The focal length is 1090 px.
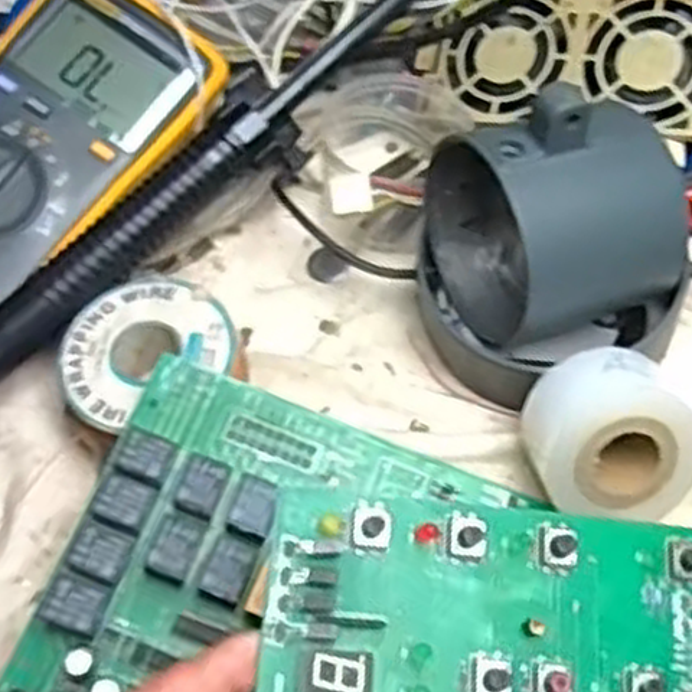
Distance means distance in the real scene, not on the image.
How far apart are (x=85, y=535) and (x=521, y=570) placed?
14.5cm

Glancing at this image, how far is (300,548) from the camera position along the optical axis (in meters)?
0.329

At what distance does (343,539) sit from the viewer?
33.3 cm

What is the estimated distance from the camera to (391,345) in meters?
0.464

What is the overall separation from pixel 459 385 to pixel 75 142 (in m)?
0.196

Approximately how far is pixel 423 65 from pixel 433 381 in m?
0.152

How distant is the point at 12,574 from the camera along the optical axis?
0.426m

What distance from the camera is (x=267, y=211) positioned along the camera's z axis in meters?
0.492

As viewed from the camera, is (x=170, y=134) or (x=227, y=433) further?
(x=170, y=134)

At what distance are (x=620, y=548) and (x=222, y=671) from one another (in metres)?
0.128

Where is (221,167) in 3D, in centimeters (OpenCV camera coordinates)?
(-5.2, -7.5, 45.6)

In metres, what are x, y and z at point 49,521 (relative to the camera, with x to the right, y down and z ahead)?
(-0.113, 0.066, 0.432)

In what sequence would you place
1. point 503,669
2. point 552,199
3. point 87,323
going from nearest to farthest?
point 503,669, point 552,199, point 87,323

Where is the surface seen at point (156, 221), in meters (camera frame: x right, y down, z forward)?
(-0.078, -0.052, 0.451)

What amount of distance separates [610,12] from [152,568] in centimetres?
29.6

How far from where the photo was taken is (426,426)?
0.442 metres

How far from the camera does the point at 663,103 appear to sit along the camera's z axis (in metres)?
0.445

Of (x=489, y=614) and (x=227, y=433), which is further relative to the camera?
(x=227, y=433)

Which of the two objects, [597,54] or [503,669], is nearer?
[503,669]

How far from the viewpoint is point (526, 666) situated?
0.333m

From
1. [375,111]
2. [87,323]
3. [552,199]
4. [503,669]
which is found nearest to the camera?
[503,669]

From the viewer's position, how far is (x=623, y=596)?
1.133 ft

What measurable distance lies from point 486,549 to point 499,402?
0.368ft
